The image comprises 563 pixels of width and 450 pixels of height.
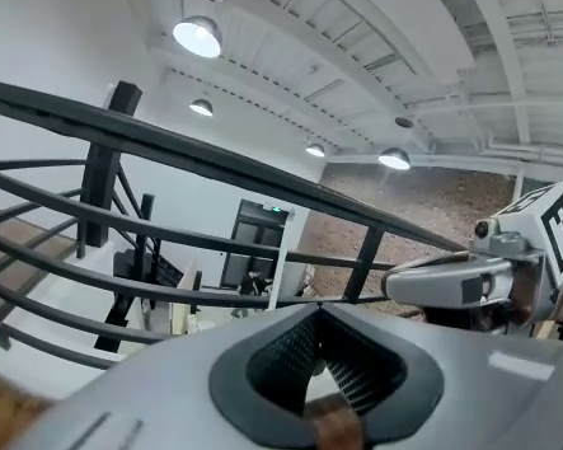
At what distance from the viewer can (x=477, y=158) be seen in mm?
2176

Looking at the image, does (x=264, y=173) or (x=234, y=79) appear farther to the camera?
(x=234, y=79)

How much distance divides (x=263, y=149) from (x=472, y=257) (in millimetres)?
6197

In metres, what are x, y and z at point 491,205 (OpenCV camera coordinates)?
(3.407, -0.274, 2.014)

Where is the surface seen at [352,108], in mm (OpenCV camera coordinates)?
(1471, -2525, 3506)

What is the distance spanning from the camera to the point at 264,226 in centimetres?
672.9

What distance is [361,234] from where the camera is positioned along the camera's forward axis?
184.39 inches

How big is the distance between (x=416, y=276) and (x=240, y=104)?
20.490 feet

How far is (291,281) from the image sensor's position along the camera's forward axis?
6.600 meters

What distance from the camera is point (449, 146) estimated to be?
9.394 feet

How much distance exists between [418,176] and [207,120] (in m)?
5.651

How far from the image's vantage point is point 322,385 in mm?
840

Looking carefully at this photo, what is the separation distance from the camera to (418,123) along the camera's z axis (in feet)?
9.209

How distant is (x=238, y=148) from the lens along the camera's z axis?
5.503 m

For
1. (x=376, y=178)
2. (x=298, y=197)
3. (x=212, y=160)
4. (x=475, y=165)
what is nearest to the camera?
(x=212, y=160)

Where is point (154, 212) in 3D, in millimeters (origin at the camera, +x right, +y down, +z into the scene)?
(-3607, -298, 5079)

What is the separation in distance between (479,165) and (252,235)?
6.444m

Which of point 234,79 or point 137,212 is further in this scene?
point 234,79

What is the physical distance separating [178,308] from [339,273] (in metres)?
3.973

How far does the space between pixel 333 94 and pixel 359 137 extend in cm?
190.1

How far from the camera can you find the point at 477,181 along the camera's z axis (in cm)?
226.5

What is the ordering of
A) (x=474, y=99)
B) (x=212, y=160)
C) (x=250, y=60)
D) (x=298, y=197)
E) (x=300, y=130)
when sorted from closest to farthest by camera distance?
(x=212, y=160)
(x=298, y=197)
(x=474, y=99)
(x=250, y=60)
(x=300, y=130)

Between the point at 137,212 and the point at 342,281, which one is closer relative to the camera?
the point at 137,212
